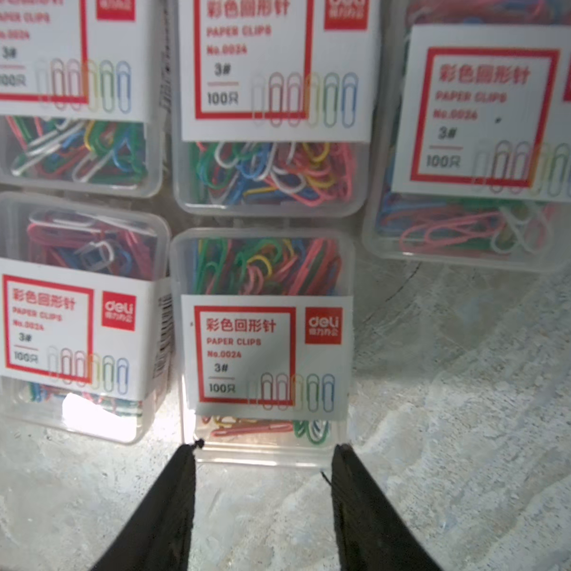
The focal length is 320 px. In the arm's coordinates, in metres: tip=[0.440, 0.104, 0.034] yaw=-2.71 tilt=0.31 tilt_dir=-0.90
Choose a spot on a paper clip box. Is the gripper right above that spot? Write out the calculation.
Paper clip box: pixel (269, 346)
Going straight down, the gripper lands at: (265, 412)
Error right in the picture ≈ 0.002 m
Error up in the picture ≈ 0.034 m
Picture right, in the arm's axes = (cos(yaw), sin(yaw)) = (cos(-2.71), sin(-2.71)) = (-0.908, -0.418)
Picture up, in the arm's axes = (-sin(yaw), cos(yaw)) = (0.418, -0.908)
Move = error right × picture right + error up × picture up = 0.002 × (-0.908, -0.418) + 0.034 × (0.418, -0.908) = (0.012, -0.032) m
New position = tip + move = (0.440, 0.104) + (0.012, -0.032) = (0.452, 0.072) m
Distance to move = √(0.012² + (-0.032)²) = 0.034 m
Lined up (within 0.02 m)? 0.034 ≥ 0.02, so no
